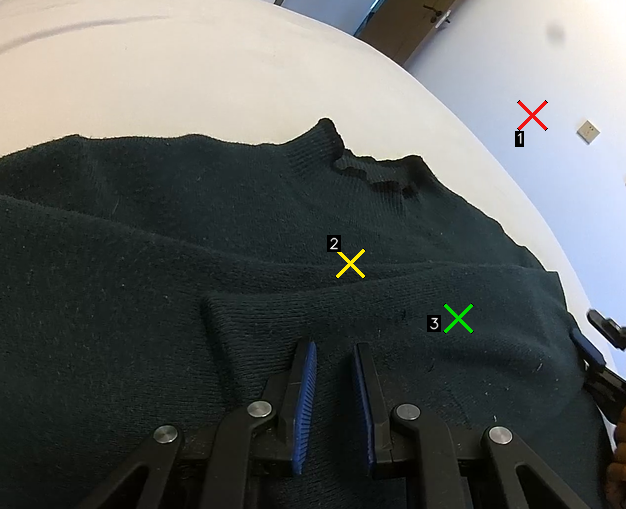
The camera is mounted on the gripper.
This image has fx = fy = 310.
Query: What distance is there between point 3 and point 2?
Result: 7.5 cm
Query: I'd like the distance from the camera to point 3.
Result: 16.7 cm
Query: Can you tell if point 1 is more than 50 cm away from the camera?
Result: yes
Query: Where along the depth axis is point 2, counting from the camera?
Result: 16.6 cm
